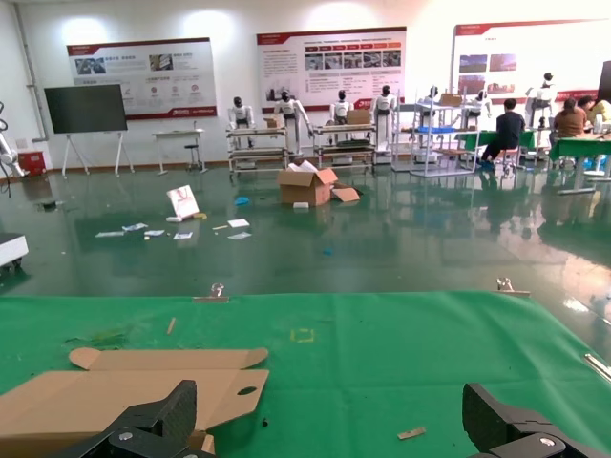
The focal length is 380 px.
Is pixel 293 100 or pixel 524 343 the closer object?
pixel 524 343

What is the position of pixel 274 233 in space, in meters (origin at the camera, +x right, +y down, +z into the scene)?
(-0.335, 0.020, 3.803)

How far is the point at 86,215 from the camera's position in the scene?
449.9 centimetres

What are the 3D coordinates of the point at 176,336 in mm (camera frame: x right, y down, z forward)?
(-224, 179, 635)

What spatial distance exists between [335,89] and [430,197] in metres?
3.17

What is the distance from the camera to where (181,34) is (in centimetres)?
665.4

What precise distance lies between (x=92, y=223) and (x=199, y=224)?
4.026 feet

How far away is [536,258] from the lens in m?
3.09

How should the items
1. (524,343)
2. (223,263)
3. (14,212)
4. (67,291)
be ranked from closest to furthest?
(524,343), (67,291), (223,263), (14,212)

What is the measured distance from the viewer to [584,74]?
20.978 ft

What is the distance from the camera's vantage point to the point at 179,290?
265.4 centimetres

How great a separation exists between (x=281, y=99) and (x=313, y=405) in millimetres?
7106

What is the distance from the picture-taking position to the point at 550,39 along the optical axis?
6.32 metres

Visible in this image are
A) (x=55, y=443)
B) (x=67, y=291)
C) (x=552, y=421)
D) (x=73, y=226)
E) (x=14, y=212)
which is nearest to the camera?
(x=55, y=443)

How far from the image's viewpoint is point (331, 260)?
311.3 cm

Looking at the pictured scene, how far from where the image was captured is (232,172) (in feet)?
22.43

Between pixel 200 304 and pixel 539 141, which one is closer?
pixel 200 304

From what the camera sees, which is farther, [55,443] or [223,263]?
[223,263]

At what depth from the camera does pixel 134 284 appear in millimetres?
2740

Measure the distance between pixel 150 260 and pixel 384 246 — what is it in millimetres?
2055

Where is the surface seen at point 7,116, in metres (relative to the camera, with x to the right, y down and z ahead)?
(-5.065, -1.932, 6.235)

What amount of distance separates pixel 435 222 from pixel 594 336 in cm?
206.4

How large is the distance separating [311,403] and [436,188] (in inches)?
207.40
